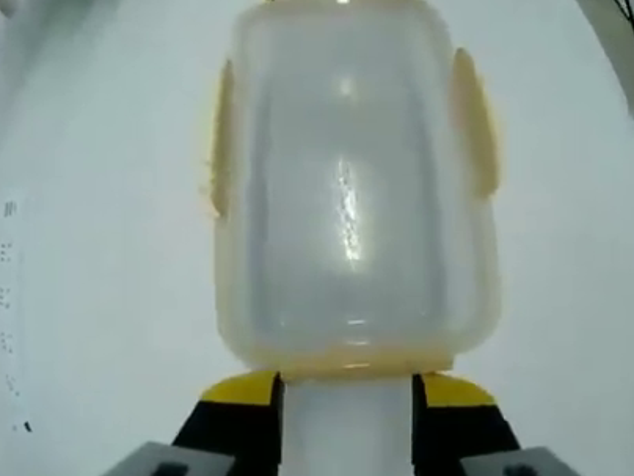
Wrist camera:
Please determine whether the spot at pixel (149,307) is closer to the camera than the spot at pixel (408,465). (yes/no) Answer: No
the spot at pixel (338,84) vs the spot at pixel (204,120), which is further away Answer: That would be the spot at pixel (204,120).
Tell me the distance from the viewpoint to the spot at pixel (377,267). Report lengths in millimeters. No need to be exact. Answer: It's roughly 157 mm from the lens.
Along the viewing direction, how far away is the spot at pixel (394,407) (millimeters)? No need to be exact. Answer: About 170 mm from the camera.
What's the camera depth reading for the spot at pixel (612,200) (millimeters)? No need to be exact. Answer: Approximately 174 mm.
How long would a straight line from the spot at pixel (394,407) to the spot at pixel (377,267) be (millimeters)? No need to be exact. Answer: That's roughly 86 mm.
